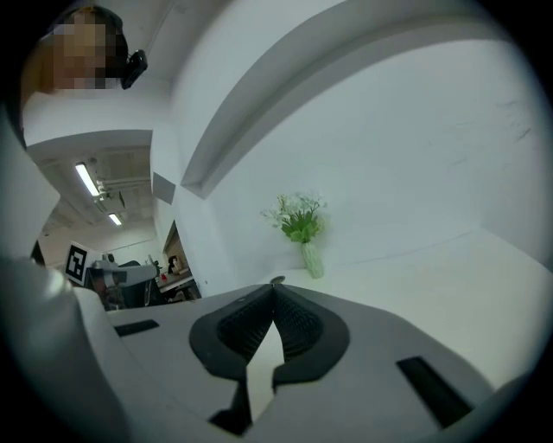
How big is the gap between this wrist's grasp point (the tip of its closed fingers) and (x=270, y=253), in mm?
538

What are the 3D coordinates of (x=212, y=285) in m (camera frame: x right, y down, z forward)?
(-0.477, 0.483, 0.850)

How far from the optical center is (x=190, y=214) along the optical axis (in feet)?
2.925

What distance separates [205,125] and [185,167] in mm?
375

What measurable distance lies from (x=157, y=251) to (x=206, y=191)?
5.964m

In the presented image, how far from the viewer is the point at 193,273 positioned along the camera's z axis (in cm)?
100.8

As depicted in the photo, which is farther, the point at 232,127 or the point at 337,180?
the point at 232,127

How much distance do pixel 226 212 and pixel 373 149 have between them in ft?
2.612

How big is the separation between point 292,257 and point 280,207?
0.297 m

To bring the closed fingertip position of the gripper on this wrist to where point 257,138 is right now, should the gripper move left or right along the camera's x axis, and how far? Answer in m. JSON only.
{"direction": "left", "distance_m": 0.083}

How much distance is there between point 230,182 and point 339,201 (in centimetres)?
59.7

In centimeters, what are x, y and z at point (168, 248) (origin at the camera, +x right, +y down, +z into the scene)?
(-367.5, 98.1, 361.5)

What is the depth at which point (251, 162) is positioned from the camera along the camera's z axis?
58.8 cm

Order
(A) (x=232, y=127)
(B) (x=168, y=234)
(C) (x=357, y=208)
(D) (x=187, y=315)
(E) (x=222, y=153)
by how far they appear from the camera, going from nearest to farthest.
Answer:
(D) (x=187, y=315), (C) (x=357, y=208), (A) (x=232, y=127), (E) (x=222, y=153), (B) (x=168, y=234)

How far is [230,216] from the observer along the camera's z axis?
784 mm

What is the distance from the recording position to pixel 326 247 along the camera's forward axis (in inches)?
17.59

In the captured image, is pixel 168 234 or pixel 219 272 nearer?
pixel 219 272

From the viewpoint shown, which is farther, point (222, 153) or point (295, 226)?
point (222, 153)

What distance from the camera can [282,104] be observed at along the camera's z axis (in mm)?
426

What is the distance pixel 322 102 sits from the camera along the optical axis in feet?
1.119

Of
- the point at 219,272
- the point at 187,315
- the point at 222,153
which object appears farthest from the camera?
the point at 219,272

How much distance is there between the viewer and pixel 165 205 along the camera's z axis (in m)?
1.763

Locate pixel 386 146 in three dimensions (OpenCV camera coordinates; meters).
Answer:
(0.308, -0.205, 0.272)

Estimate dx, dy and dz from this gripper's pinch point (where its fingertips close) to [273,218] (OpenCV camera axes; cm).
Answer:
(-0.1, -5.7, 23.7)

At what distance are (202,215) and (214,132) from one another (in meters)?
0.630

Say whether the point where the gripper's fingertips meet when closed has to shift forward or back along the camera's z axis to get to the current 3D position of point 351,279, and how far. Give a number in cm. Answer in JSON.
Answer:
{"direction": "forward", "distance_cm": 22.7}

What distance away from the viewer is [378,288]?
0.245m
